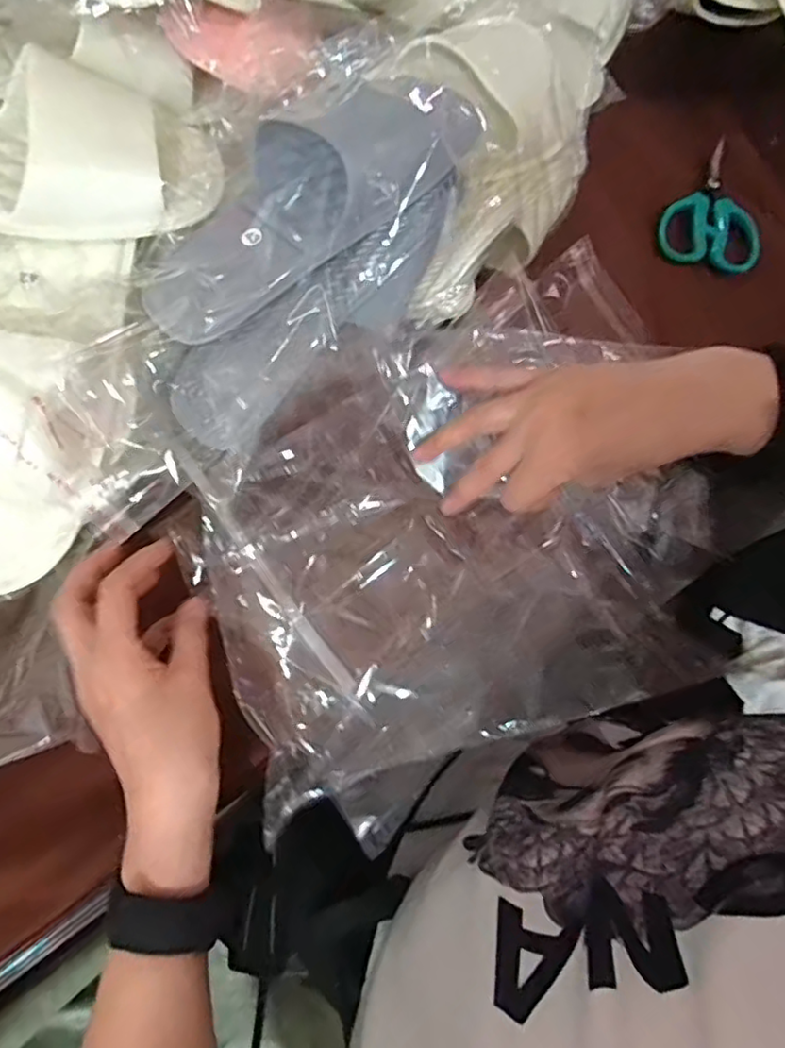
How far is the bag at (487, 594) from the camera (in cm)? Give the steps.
Opposite edges: (164, 526), (712, 526)
Physical span across the line of sight ≈ 34.7 cm
Apparent span = 712 − 164 = 548 px
Focal length ≈ 610 px
Depth = focal length × physical span / apparent span = 610 × 34.7 / 548 = 38.6 cm
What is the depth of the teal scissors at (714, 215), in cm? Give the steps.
Opposite edges: (721, 137), (721, 275)
Physical span across the line of sight ≈ 12.6 cm
Apparent span = 275 − 137 = 138 px
Depth = focal length × physical span / apparent span = 610 × 12.6 / 138 = 55.7 cm
